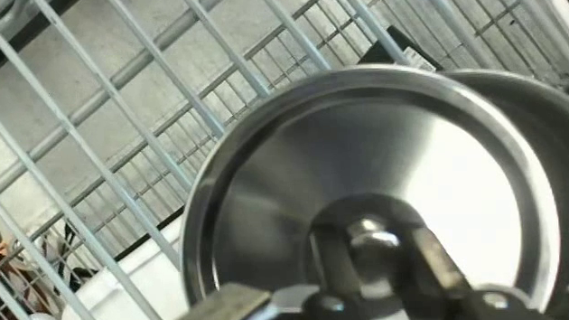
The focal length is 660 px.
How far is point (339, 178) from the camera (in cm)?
19.0
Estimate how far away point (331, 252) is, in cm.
15.6
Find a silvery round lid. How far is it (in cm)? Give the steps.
Position in the image: (375, 137)
Edge pixels: (197, 182), (550, 188)
Size in pixels = sqrt((550 - 197)^2 + (188 - 182)^2) = 353 px
Actual size: about 9.9 cm
Depth = focal length * actual size / size in pixels = 660 * 9.9 / 353 = 18.5 cm
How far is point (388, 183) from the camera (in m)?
0.187
